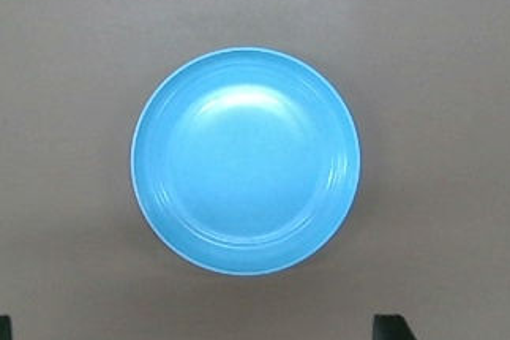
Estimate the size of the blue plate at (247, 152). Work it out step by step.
Real size ≈ 19.6 cm
Opposite edges: (131, 161), (359, 161)
Size in the image = 359 - 131 = 228 px
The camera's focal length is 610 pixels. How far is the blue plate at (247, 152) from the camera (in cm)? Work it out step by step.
Distance = focal length * real size / size in the image = 610 * 19.6 / 228 = 52.4 cm
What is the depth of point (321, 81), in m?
0.529
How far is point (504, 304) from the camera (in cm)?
55.7
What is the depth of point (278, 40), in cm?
55.1
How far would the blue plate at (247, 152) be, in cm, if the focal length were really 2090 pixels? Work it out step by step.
Distance = focal length * real size / size in the image = 2090 * 19.6 / 228 = 179.7 cm
